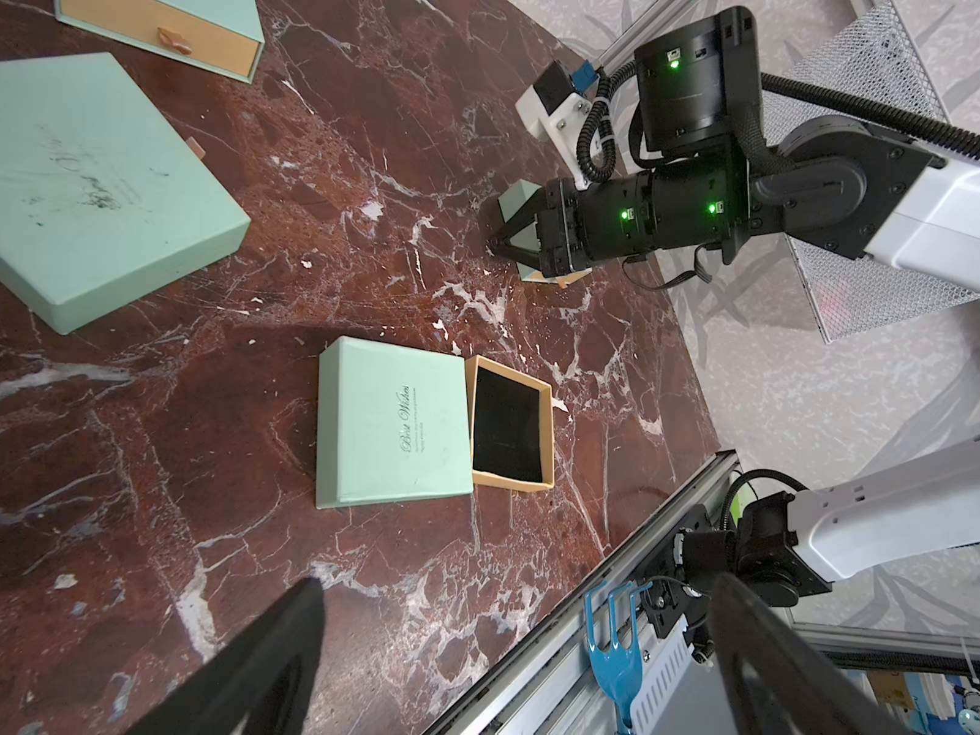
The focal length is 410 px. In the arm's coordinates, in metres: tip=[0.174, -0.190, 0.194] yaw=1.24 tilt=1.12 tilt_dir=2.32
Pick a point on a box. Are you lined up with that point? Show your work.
Box: pixel (75, 195)
Where the gripper would land, going straight down: (266, 586)
Error right in the image ≈ -0.120 m
Error up in the image ≈ 0.144 m
Image right, in the arm's axes = (cos(yaw), sin(yaw)) = (cos(1.24), sin(1.24)) = (0.325, 0.946)
Image up, in the arm's axes = (-sin(yaw), cos(yaw)) = (-0.946, 0.325)
Move = error right × image right + error up × image up = -0.120 × (0.325, 0.946) + 0.144 × (-0.946, 0.325) = (-0.175, -0.067) m
Goal = tip + move = (0.174, -0.190) + (-0.175, -0.067) = (-0.001, -0.257) m
Distance to move = √((-0.175)² + (-0.067)²) = 0.187 m
Lined up (within 0.02 m)? 0.187 ≥ 0.02, so no
